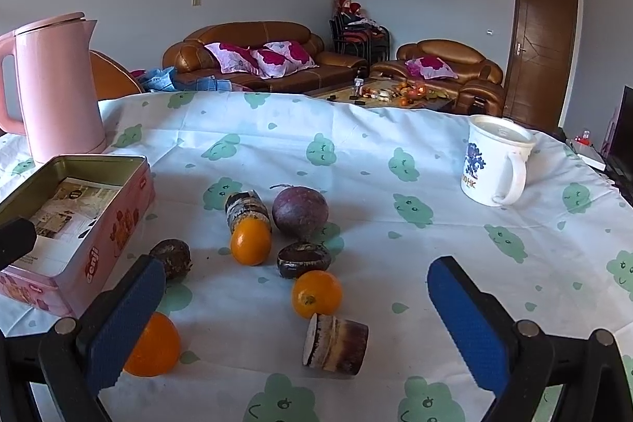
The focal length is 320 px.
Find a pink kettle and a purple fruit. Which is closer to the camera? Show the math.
Pink kettle: pixel (50, 51), depth ≈ 32.6 cm
Purple fruit: pixel (298, 210), depth ≈ 27.7 cm
Depths: 27.7 < 32.6
Closer: purple fruit
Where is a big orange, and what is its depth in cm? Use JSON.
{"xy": [315, 292], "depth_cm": 20.0}
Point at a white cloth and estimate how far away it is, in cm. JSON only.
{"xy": [552, 266], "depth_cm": 24.3}
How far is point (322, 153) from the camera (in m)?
0.464
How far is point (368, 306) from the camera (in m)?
0.225
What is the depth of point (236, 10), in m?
3.066
